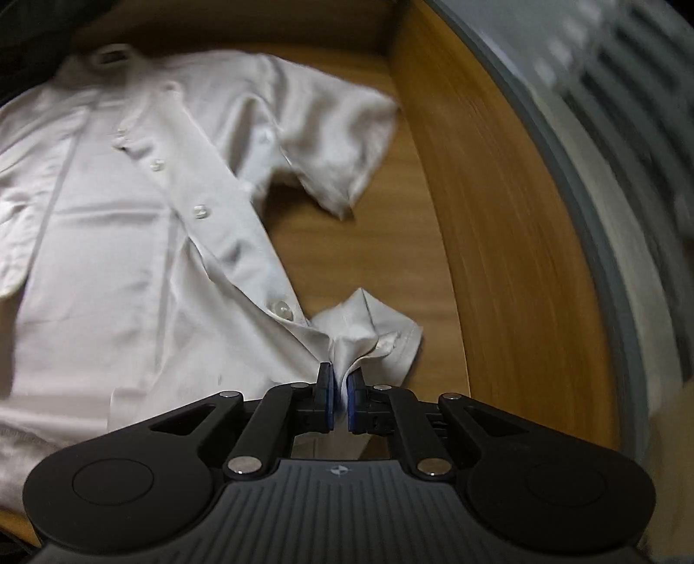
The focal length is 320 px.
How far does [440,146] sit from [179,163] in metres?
0.231

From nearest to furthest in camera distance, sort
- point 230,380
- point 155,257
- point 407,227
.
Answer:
point 230,380 → point 155,257 → point 407,227

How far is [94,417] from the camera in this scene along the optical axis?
0.525 ft

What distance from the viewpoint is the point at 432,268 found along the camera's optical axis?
0.253 meters

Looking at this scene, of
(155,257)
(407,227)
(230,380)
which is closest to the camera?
(230,380)

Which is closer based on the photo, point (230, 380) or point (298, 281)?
point (230, 380)

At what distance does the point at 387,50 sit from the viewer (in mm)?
360

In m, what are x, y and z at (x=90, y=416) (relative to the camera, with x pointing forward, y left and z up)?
(0.160, 0.167, -0.079)

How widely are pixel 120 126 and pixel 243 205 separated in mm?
194

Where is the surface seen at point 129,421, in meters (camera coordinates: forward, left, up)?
(0.159, 0.130, -0.075)

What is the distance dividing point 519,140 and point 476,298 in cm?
11.8

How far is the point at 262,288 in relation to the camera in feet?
0.597

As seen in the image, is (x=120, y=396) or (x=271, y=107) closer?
(x=120, y=396)

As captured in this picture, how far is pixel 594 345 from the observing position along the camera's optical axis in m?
0.123

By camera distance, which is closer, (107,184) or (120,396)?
(120,396)

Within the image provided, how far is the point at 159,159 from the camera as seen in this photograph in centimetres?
23.5

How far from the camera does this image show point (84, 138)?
230 millimetres

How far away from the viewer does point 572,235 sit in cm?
13.5

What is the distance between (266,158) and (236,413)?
226mm

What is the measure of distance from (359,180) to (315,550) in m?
0.267

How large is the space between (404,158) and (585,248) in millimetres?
209

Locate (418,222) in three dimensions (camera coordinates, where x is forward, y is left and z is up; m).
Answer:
(0.267, -0.068, 0.065)

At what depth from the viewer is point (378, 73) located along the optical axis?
1.142ft
